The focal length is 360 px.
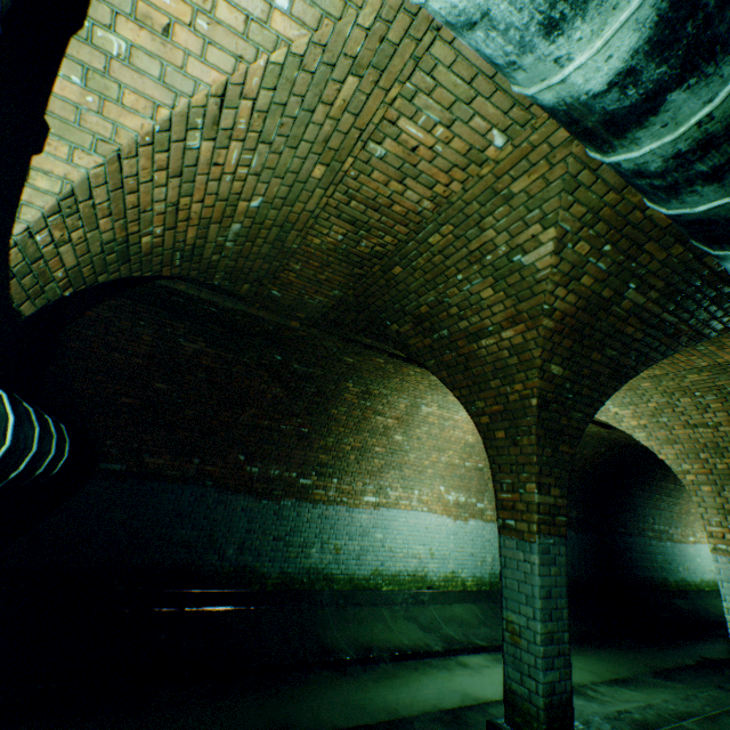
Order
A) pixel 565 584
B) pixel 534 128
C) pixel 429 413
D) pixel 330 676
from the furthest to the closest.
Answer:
pixel 429 413, pixel 330 676, pixel 565 584, pixel 534 128

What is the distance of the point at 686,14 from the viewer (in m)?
1.08

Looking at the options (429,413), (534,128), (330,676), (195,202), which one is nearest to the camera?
(534,128)

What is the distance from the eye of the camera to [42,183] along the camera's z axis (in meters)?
1.90

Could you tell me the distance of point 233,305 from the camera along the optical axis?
5.01 m

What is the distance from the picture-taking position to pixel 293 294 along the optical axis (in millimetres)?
4742

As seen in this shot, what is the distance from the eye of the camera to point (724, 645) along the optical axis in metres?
9.60

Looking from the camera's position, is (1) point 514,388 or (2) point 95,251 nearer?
(2) point 95,251

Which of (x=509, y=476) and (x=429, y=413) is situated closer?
(x=509, y=476)

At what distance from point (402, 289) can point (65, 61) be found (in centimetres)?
307

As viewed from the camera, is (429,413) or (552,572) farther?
(429,413)

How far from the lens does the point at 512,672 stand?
11.2ft

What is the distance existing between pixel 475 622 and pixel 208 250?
9.03m

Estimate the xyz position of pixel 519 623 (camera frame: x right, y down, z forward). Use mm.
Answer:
(1467, 2452, 3465)

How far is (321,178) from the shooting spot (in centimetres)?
290

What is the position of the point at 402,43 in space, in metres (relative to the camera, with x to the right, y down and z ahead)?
(0.20, -1.75, 1.99)

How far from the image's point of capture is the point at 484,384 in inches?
163

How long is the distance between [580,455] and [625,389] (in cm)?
543

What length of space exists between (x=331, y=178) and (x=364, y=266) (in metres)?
1.18

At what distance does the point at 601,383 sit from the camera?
3.97m

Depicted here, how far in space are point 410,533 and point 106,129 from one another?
8.71m

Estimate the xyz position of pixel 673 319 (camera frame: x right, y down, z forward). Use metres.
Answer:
(3.16, -0.46, 3.74)

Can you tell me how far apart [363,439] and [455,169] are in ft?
20.7
